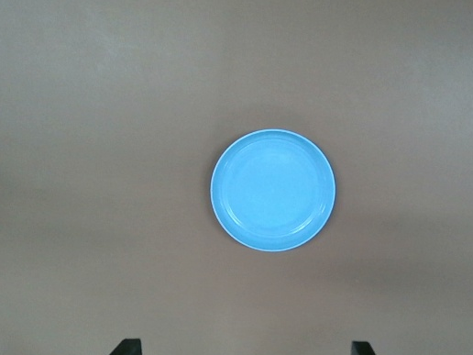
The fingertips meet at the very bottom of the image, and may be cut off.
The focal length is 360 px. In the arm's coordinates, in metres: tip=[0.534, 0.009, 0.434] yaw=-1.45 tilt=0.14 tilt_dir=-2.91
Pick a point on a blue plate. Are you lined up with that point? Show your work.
Blue plate: at (272, 186)
Spot straight below the gripper: (259, 189)
Error right in the picture ≈ 0.021 m
Error up in the picture ≈ 0.006 m
Picture right, in the arm's axes = (cos(yaw), sin(yaw)) = (cos(-1.45), sin(-1.45)) = (0.121, -0.993)
Picture up, in the arm's axes = (-sin(yaw), cos(yaw)) = (0.993, 0.121)
Move = error right * picture right + error up * picture up = 0.021 * (0.121, -0.993) + 0.006 * (0.993, 0.121) = (0.008, -0.020) m
Target = tip + move = (0.534, 0.009) + (0.008, -0.020) = (0.542, -0.011) m
Length of the move = sqrt(0.008^2 + (-0.020)^2) = 0.022 m
Lined up (within 0.02 m)? 0.022 >= 0.02, so no
